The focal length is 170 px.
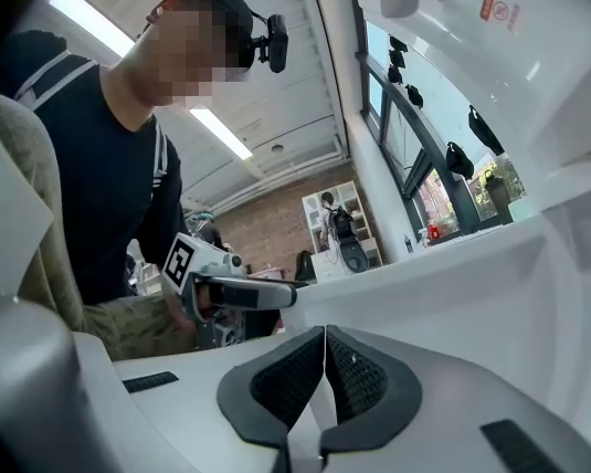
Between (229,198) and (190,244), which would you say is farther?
(229,198)

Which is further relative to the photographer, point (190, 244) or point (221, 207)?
point (221, 207)

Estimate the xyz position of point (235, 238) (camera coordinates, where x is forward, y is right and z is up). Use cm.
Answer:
(394.5, -141.2, -3.2)

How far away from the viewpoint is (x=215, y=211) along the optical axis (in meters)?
4.094

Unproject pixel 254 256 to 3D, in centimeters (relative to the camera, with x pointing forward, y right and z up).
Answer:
(366.5, -90.0, -44.0)

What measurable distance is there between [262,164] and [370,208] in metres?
2.313

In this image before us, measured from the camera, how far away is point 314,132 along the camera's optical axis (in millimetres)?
2812

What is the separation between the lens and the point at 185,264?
0.628ft

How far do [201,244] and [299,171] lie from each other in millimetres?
3438

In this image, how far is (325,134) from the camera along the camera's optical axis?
288.1 cm

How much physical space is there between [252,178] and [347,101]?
8.078 ft

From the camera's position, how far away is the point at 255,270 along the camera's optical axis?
359.4 cm

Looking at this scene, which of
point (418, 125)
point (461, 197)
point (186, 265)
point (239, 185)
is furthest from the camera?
point (239, 185)

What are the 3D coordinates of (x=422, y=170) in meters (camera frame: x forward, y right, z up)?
(1.117, 1.042, 0.580)

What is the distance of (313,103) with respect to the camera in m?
2.239

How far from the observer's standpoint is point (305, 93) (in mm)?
2068

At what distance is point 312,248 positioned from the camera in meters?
3.181

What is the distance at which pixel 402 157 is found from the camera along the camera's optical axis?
4.591ft

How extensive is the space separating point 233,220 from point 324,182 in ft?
7.597

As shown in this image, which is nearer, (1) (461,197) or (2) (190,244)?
(2) (190,244)

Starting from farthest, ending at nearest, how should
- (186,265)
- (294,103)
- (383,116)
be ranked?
(294,103)
(383,116)
(186,265)

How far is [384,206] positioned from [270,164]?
8.347ft

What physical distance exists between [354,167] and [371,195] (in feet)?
3.745
